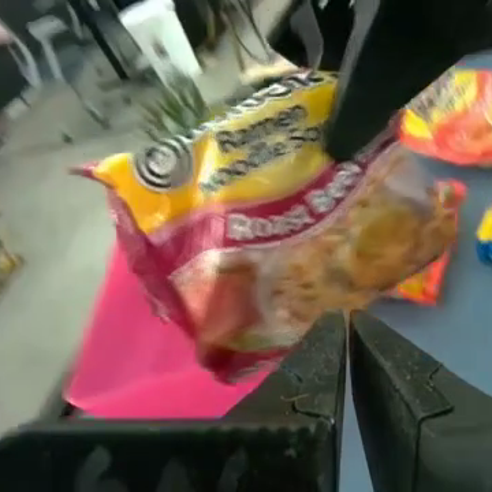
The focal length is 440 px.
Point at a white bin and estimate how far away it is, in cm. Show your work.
Pixel: (152, 22)
Endpoints: (142, 50), (183, 32)
Apparent size = sqrt((183 - 142)^2 + (50 - 32)^2) = 45 px
True size: about 38.4 cm
Depth = focal length * true size / apparent size = 440 * 38.4 / 45 = 375.5 cm
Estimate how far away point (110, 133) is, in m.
3.628
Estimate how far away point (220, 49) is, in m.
4.136
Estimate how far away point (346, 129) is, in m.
0.163
